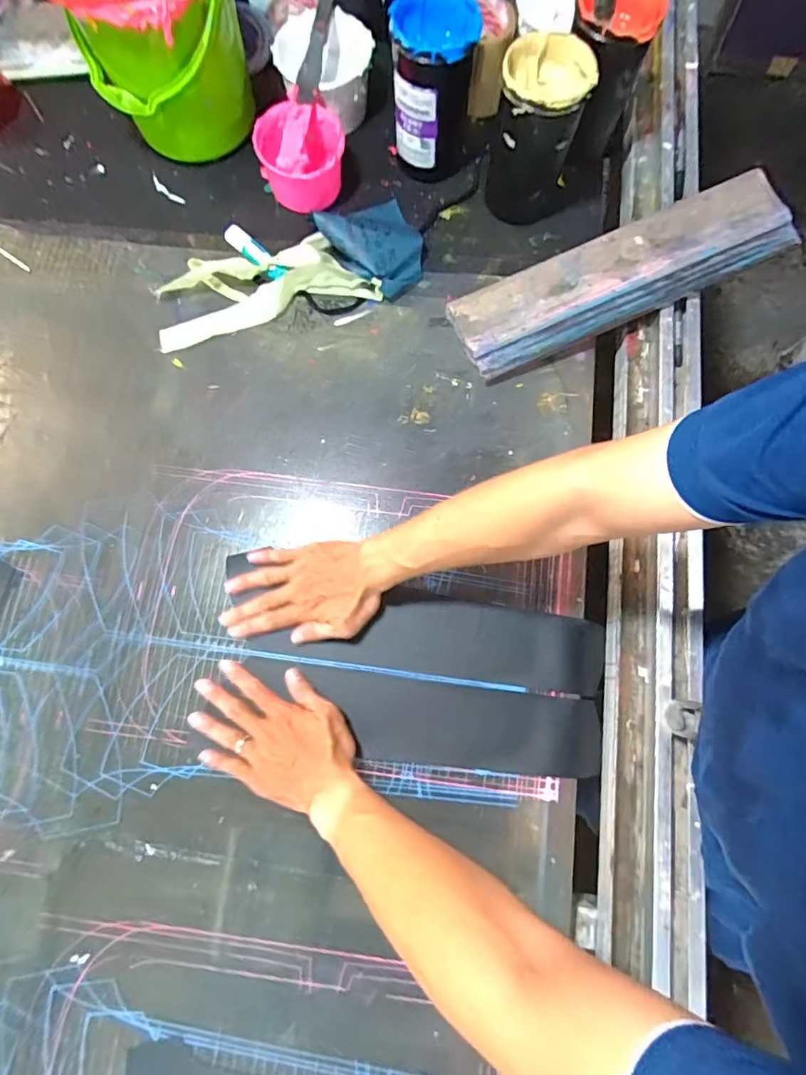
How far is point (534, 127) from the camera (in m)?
0.568
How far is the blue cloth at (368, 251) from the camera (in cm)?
65.9
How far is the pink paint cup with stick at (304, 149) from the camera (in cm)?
68.0
